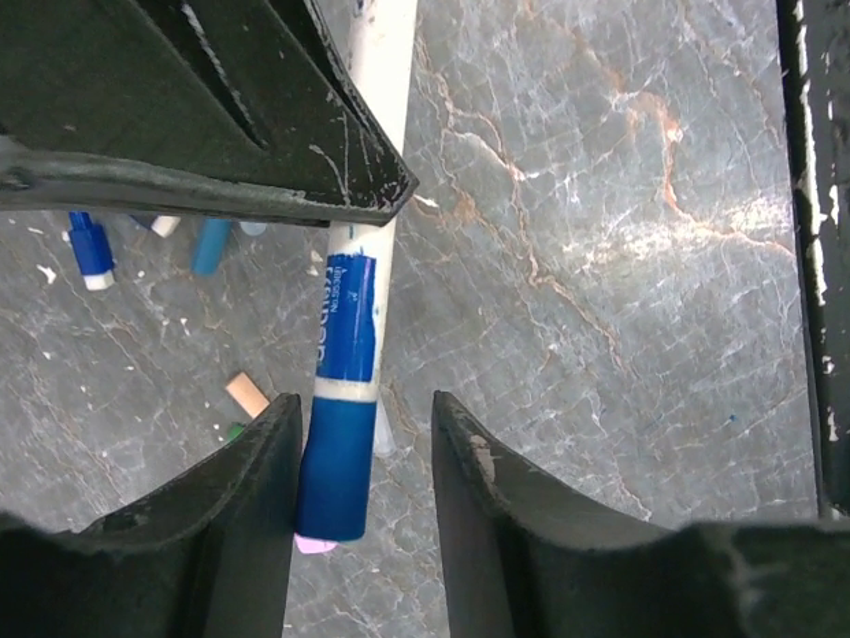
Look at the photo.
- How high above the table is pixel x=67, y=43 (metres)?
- approximately 0.192 m
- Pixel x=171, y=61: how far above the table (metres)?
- approximately 0.179 m
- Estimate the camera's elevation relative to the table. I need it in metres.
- approximately 0.276 m
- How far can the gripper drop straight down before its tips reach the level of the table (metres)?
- approximately 0.141 m
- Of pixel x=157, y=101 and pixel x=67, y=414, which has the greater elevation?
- pixel x=157, y=101
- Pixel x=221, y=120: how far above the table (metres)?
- approximately 0.174 m
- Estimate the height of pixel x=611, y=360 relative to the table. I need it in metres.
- approximately 0.000 m
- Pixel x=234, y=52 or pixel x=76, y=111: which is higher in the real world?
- pixel x=76, y=111
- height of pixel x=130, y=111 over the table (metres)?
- approximately 0.187 m
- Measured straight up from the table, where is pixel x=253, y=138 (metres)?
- approximately 0.169 m
